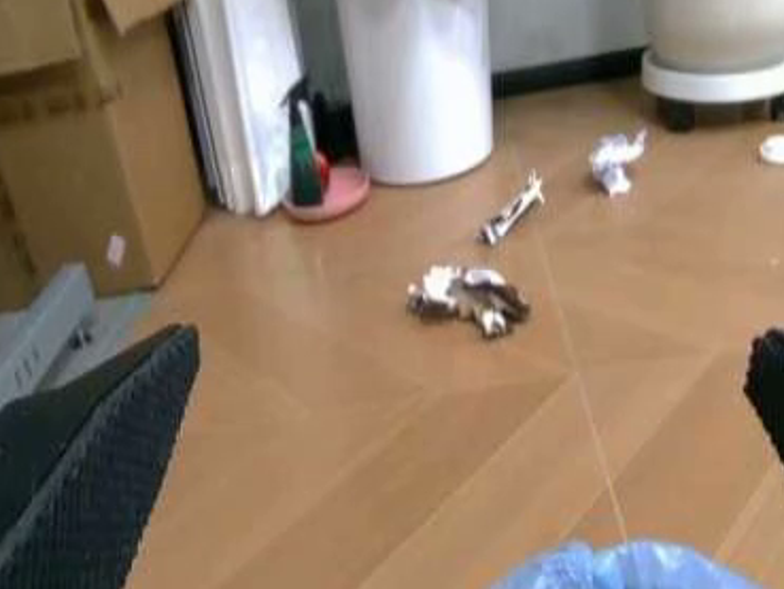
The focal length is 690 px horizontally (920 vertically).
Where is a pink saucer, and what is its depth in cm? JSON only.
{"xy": [349, 188], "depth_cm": 166.2}
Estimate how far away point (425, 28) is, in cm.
152.2
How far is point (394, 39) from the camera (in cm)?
153.7
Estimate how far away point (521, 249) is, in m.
1.320
